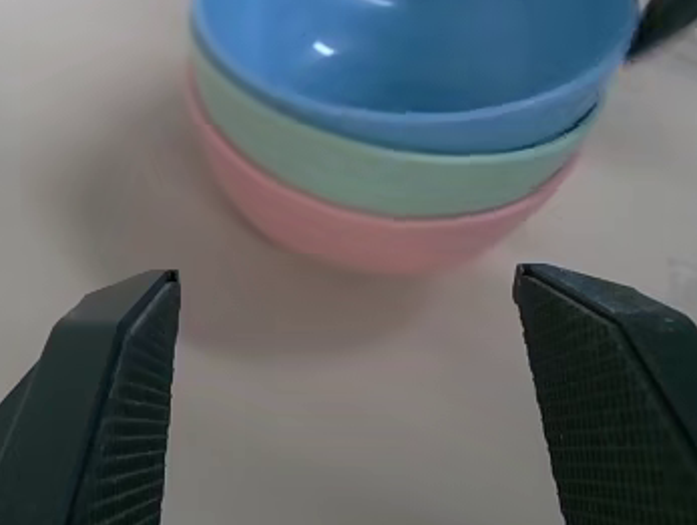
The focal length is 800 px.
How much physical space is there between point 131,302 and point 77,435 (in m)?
0.02

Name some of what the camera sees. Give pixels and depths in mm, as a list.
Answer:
- pink bowl (354, 228): 227 mm
- blue bowl (408, 23): 300 mm
- green bowl (382, 157): 208 mm

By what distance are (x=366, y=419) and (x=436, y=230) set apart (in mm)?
62

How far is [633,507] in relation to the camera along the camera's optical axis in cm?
7.4

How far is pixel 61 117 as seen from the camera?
30.2 cm

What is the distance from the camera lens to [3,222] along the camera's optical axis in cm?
26.4

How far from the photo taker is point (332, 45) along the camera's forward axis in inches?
11.75

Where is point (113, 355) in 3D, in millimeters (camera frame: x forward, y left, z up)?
(72, 22, -9)

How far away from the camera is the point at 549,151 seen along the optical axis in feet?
0.73

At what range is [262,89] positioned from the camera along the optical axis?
209 mm

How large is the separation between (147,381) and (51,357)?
0.036ft

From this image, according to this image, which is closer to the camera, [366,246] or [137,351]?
[137,351]

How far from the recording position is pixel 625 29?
22.9cm

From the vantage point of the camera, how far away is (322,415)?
24.2cm

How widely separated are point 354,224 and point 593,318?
0.14 m

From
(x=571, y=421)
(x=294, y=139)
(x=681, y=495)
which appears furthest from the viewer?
(x=294, y=139)

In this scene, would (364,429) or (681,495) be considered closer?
(681,495)

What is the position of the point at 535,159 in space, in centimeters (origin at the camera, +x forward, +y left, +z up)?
(22.1, -5.1, 2.8)
